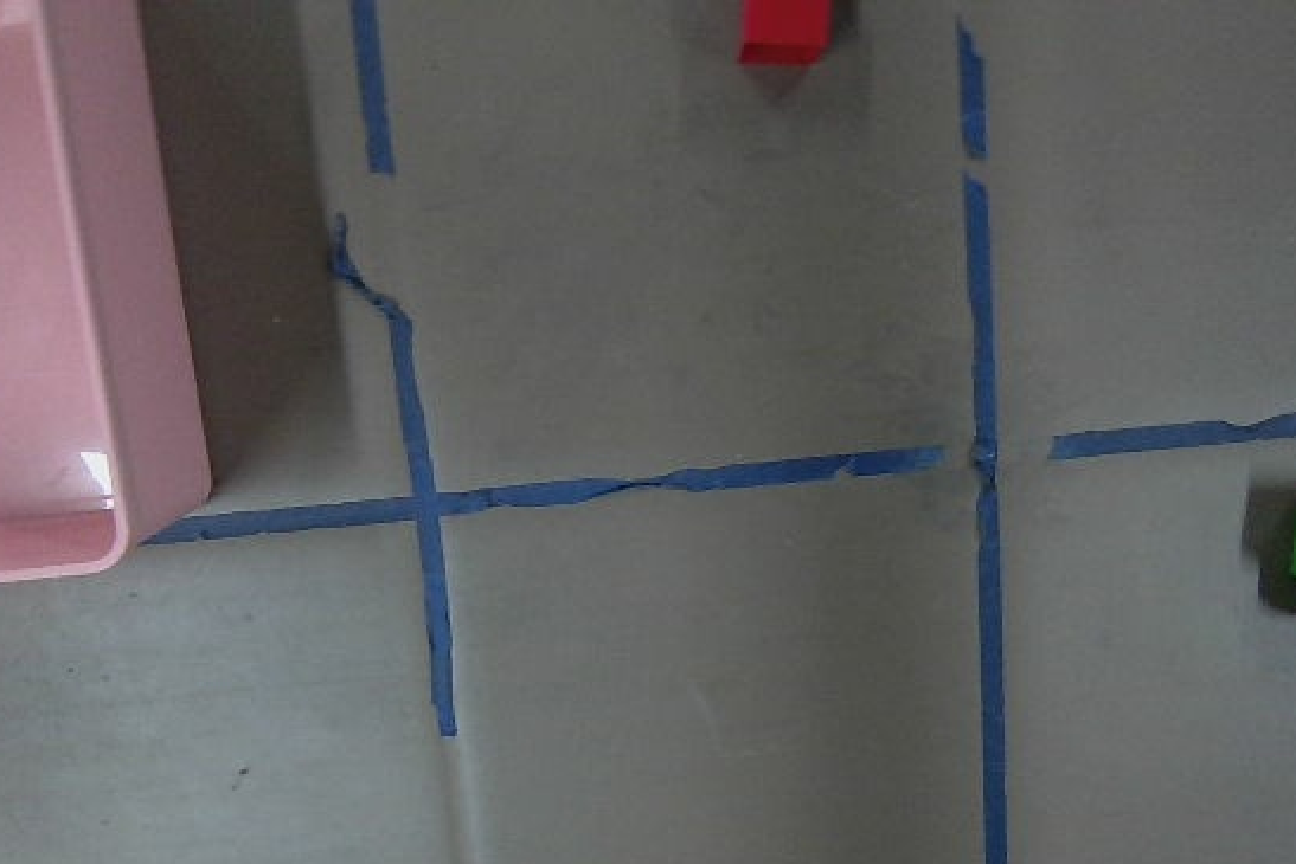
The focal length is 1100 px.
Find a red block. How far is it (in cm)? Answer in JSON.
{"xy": [778, 41], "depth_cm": 40.7}
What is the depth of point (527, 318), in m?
0.453
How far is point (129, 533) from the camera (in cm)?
36.9
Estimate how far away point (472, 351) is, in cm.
45.5
